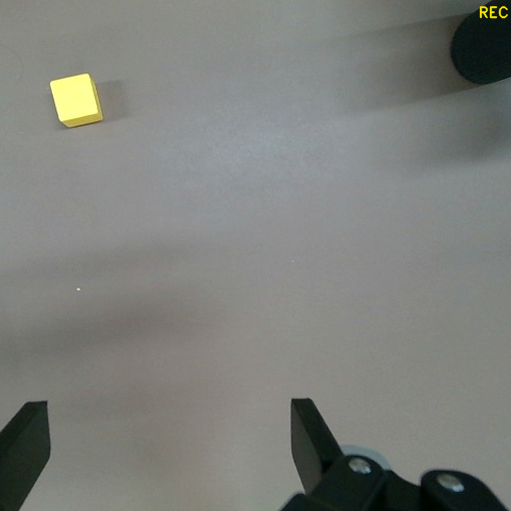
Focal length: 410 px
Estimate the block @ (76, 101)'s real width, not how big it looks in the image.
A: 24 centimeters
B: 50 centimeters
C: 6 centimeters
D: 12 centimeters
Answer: C: 6 centimeters
